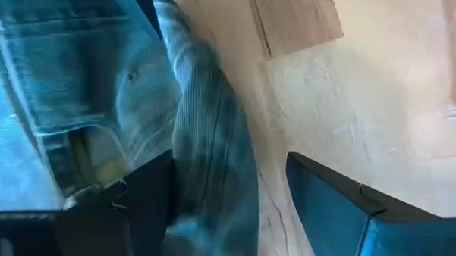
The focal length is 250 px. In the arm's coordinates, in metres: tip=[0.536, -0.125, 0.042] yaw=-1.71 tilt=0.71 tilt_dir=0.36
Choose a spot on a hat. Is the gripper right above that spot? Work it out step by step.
Hat: pixel (212, 157)
Going straight down, the gripper lands at: (237, 164)
Offset right in the image ~ -0.005 m
Offset up in the image ~ 0.001 m
Image right, in the arm's axes = (cos(yaw), sin(yaw)) = (cos(-1.71), sin(-1.71)) = (-0.139, -0.990)
Image up, in the arm's axes = (-sin(yaw), cos(yaw)) = (0.990, -0.139)
Move = offset right * image right + offset up * image up = -0.005 * (-0.139, -0.990) + 0.001 * (0.990, -0.139) = (0.002, 0.005) m
New position = tip + move = (0.536, -0.125) + (0.002, 0.005) = (0.538, -0.120) m
Distance to move = sqrt(0.002**2 + 0.005**2) = 0.005 m
Lined up (within 0.02 m)? 0.005 < 0.02, so yes
